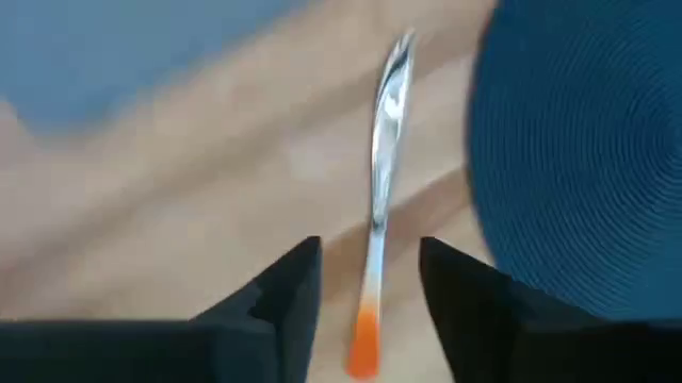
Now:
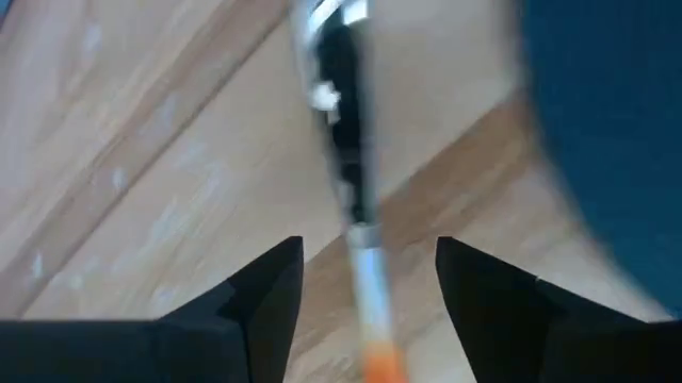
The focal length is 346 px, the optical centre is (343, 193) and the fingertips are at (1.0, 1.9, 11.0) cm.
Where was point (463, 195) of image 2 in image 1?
[433, 214]
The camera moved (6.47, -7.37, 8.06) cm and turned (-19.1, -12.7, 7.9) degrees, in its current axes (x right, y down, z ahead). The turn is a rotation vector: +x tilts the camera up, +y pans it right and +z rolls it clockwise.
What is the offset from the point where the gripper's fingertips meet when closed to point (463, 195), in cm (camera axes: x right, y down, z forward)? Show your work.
Match in image 1: (433, 214)
Lens distortion: small
Corrected for the turn = (433, 214) rotated by (19.1, 12.7, -7.9) degrees = (522, 72)
Disparity in y = 72 - 195 = -123 px
Pixels from centre = 72 - 193 = -121 px
Depth = (focal length * move down - pixels from centre * move ahead) / disparity = (346 * (-7.37) - (-121) * 8.06) / (-123) = (-2550.02 - (-975.26)) / (-123) = -1574.76 / (-123) = 12.8 cm
Right of the camera = (x - centre x) * depth / focal length = (463 - 343) * 12.8 / 346 = 4.4 cm
Down from the camera = (y - centre y) * depth / focal length = (195 - 193) * 12.8 / 346 = 0.1 cm
Offset = (right, down, depth) - fingertips = (4.4, 0.1, 12.8) - (1.0, 1.9, 11.0) = (3.4, -1.8, 1.8) cm
Is that point where the fingertips would close? no
